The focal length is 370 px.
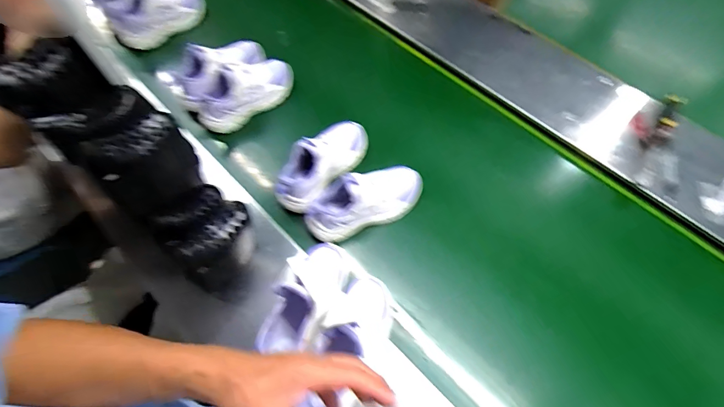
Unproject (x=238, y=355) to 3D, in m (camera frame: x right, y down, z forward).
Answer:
(-0.114, 0.140, 0.342)

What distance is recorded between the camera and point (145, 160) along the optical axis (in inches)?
21.32

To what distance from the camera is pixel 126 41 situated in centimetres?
94.0

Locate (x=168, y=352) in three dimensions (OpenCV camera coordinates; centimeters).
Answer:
(-17.4, 13.5, 33.5)

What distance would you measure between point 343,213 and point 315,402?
30.3cm

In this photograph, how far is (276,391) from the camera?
12.40 inches

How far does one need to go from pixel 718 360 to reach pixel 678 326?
7.6 cm

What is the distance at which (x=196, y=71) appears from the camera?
2.762 feet

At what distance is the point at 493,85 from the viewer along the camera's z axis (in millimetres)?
1022

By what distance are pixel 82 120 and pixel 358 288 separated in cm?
49.8

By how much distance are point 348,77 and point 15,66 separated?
85.1 cm

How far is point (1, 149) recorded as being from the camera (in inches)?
26.63

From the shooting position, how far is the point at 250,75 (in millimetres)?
814

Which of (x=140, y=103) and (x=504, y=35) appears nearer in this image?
(x=140, y=103)

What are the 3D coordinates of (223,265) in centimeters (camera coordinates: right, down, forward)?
(-20.8, 9.4, 55.8)

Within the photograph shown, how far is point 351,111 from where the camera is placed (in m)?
1.269

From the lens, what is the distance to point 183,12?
0.998 metres

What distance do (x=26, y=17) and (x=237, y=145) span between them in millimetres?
506

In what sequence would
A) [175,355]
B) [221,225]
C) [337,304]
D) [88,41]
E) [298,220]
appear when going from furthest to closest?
[88,41]
[298,220]
[337,304]
[221,225]
[175,355]

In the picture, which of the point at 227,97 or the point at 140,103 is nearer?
the point at 140,103

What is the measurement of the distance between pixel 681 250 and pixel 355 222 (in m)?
0.657

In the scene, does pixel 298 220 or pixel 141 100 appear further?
pixel 298 220

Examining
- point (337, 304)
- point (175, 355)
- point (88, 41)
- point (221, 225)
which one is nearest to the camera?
point (175, 355)
